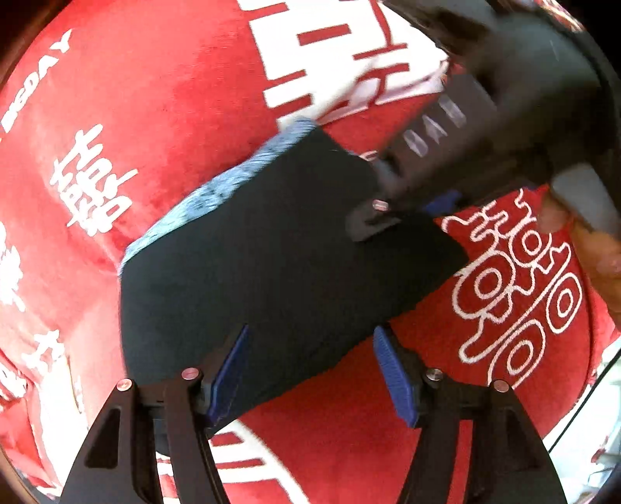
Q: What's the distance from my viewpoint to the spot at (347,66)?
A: Approximately 23.4 centimeters.
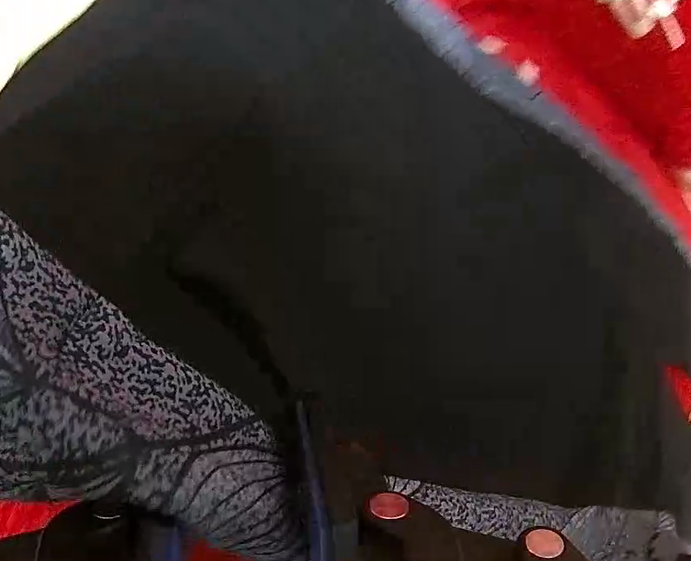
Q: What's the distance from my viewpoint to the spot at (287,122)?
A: Approximately 18.4 centimeters.
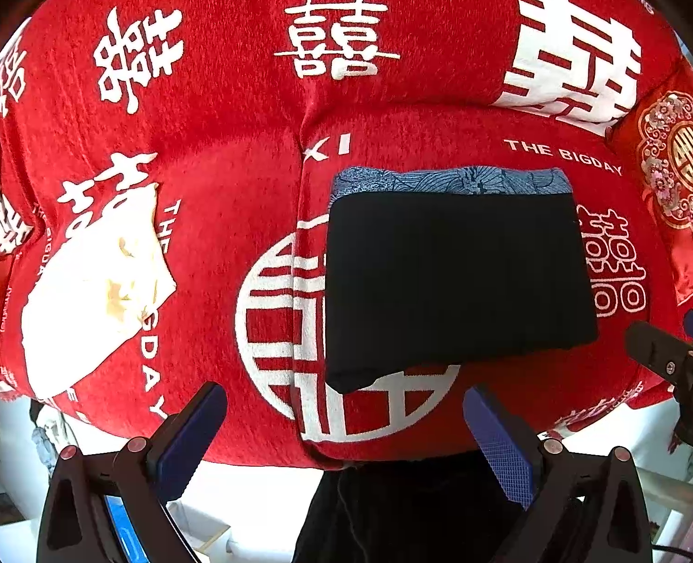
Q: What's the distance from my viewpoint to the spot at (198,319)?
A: Approximately 33.7 centimeters.
